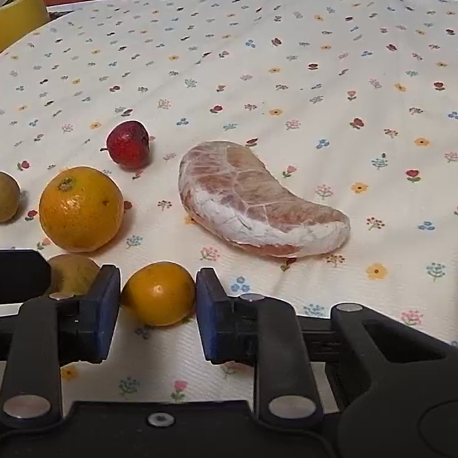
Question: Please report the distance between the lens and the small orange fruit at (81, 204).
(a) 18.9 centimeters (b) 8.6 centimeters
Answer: (a) 18.9 centimeters

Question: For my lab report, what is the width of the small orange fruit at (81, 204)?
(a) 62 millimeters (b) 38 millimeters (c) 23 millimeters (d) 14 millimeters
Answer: (b) 38 millimeters

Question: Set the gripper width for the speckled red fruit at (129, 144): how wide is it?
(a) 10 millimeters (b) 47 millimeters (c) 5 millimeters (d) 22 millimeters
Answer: (d) 22 millimeters

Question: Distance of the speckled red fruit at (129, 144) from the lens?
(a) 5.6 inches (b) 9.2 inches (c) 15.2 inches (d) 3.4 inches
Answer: (b) 9.2 inches

